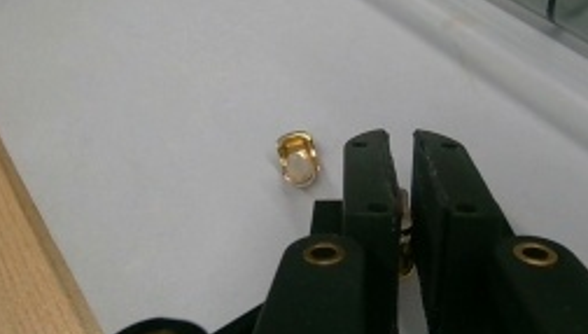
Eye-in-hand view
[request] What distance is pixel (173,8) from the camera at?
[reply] It's about 179 mm away.
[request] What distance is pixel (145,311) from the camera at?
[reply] It's about 120 mm away.
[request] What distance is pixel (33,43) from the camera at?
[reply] It's about 184 mm away.
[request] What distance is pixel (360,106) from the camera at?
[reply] It's about 139 mm away.
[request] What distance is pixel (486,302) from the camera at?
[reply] It's about 71 mm away.
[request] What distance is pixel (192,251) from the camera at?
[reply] It's about 127 mm away.
